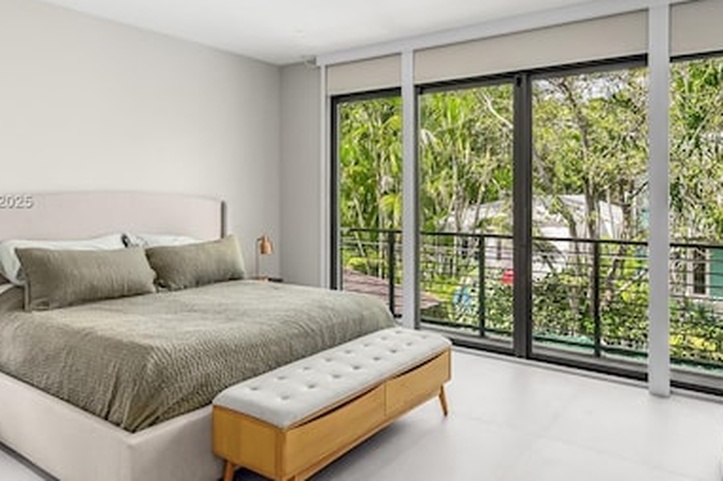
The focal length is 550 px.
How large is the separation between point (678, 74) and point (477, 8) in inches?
74.4

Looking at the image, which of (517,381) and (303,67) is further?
(303,67)

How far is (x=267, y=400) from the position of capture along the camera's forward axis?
7.61 ft

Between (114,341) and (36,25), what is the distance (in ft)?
8.33

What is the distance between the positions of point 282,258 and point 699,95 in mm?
4075

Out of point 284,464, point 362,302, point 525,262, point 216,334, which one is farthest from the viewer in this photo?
point 525,262

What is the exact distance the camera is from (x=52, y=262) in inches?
131

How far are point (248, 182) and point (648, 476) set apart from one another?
408 centimetres

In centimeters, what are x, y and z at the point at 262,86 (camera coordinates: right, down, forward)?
(-98, -154, 541)

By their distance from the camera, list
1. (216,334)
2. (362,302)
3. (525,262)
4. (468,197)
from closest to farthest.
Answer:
(216,334), (362,302), (525,262), (468,197)

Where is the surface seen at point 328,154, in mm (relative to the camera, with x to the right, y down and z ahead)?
(-308, -842, 5258)

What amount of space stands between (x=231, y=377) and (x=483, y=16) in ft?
10.0

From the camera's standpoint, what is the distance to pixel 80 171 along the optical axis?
4.10 metres

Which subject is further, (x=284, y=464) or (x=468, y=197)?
(x=468, y=197)

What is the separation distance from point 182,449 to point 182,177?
9.62 feet

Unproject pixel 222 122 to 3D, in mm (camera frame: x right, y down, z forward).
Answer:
(-1269, -1101, 5058)

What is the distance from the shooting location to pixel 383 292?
17.8ft

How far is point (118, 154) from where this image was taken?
431cm

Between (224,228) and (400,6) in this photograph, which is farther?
(224,228)

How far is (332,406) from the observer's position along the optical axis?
2423 millimetres

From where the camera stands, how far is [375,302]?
3.53m

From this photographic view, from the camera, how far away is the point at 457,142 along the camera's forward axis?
5.08 m

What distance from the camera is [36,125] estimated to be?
383 cm
